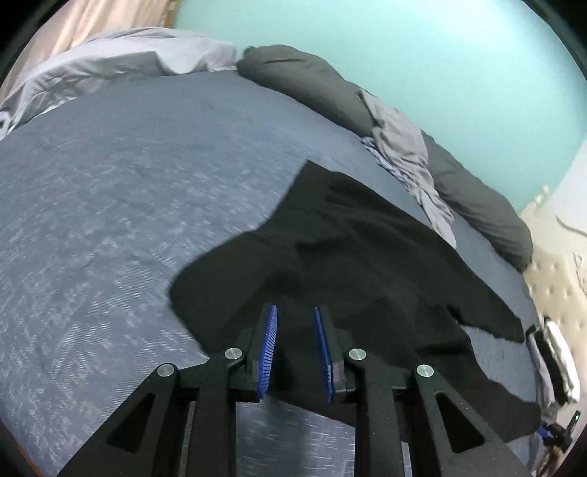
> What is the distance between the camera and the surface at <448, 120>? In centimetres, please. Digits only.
85.9
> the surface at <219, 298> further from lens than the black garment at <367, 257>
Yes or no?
No
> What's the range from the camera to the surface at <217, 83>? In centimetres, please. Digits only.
60.8
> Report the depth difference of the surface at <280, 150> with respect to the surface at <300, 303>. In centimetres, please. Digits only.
21.7
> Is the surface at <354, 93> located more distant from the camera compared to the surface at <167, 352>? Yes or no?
Yes
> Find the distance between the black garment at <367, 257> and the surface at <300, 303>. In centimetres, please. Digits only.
13.0
